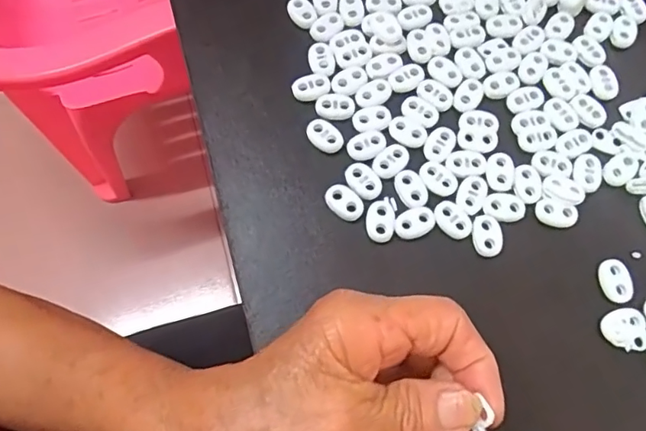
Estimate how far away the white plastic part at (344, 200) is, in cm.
28.1
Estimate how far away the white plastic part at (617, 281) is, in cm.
27.1
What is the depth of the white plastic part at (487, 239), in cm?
27.8
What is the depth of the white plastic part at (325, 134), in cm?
29.4
